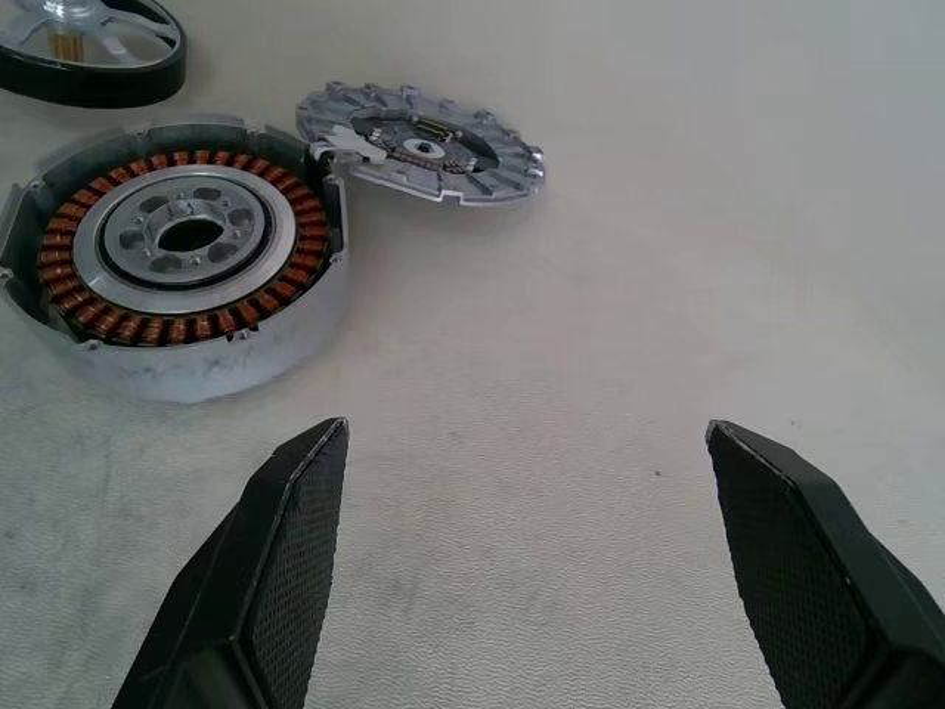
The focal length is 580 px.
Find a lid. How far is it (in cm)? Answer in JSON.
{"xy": [411, 141], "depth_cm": 21.6}
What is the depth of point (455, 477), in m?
0.158
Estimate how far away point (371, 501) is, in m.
0.152
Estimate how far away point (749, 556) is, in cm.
8.6
